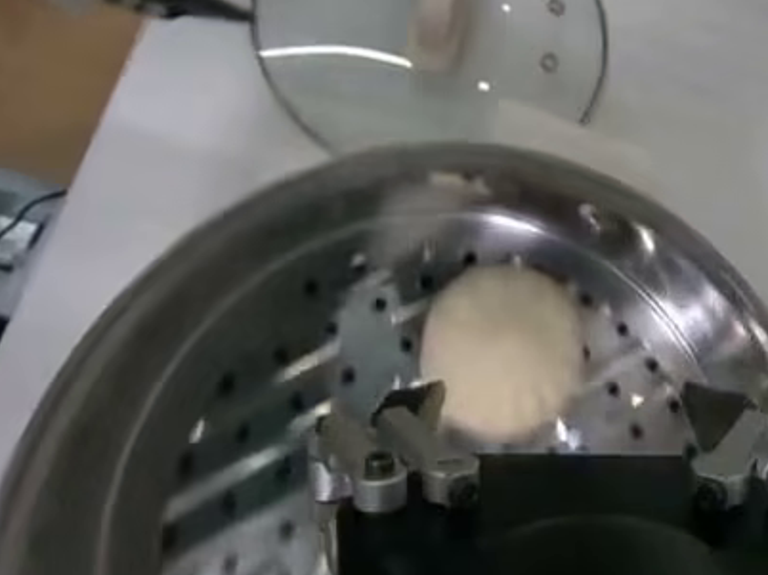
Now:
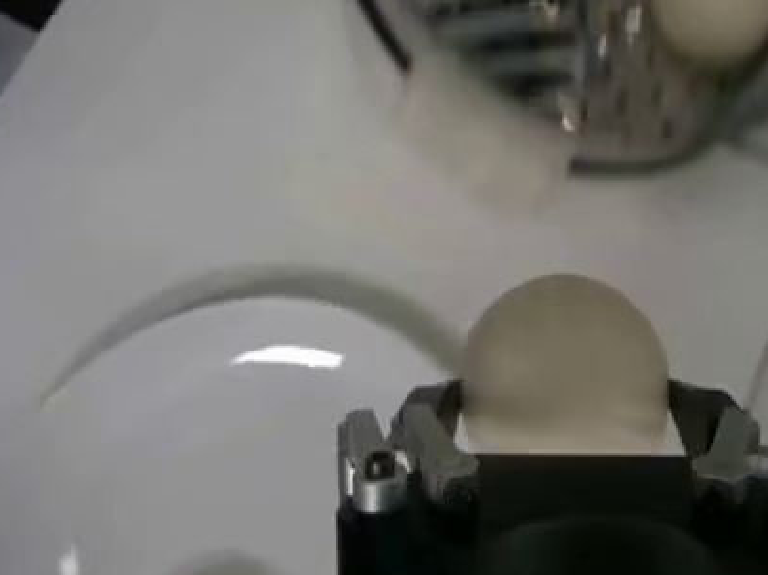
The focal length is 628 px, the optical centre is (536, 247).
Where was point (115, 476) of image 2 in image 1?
out of view
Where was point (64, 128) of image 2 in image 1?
out of view
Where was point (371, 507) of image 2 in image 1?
on the gripper
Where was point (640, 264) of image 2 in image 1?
out of view
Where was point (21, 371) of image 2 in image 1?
out of view
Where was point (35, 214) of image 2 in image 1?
out of view
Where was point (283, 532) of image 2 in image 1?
out of view
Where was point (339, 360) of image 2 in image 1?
out of view
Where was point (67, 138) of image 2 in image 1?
out of view
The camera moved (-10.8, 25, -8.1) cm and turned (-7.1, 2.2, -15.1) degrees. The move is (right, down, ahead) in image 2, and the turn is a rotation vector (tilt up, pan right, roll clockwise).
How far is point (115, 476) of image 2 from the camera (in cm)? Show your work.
In image 1: out of view, so can't triangulate
Depth by eye ≈ 40.1 cm
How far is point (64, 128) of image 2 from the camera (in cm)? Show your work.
In image 1: out of view, so can't triangulate
Depth by eye ≈ 41.2 cm
